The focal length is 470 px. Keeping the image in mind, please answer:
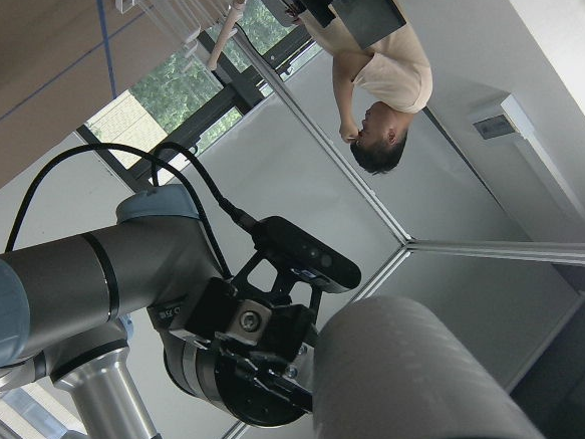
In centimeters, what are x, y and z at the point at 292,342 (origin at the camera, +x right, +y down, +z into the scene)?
(0.0, 7.2, 27.4)

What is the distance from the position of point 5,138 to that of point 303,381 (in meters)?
0.865

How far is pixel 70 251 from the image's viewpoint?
1.174 ft

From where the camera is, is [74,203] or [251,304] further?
[74,203]

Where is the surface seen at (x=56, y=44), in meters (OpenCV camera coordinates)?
(-0.378, -0.280, 0.746)

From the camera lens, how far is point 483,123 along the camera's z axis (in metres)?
2.640

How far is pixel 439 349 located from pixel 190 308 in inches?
7.07

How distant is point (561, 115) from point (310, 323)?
249.3 centimetres

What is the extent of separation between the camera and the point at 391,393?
0.432 ft

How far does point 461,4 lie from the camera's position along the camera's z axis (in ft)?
7.562

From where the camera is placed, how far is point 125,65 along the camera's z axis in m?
1.093

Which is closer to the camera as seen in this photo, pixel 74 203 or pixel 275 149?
pixel 74 203

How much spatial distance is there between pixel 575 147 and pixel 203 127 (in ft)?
6.525

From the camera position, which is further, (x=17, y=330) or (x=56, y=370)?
(x=56, y=370)

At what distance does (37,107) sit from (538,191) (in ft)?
9.073

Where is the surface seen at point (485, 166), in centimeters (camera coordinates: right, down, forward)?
(125.2, -34.5, 306.1)

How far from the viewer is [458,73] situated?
8.695 ft

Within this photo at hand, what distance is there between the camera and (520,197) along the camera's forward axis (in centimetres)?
301.1

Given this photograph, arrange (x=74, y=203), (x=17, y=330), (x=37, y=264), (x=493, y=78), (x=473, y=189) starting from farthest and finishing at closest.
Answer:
1. (x=473, y=189)
2. (x=493, y=78)
3. (x=74, y=203)
4. (x=37, y=264)
5. (x=17, y=330)

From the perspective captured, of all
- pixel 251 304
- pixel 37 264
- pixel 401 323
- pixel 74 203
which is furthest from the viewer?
pixel 74 203

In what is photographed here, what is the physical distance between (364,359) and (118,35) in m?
0.930

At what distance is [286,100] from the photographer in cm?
138.5

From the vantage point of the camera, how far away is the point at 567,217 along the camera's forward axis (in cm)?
281.0
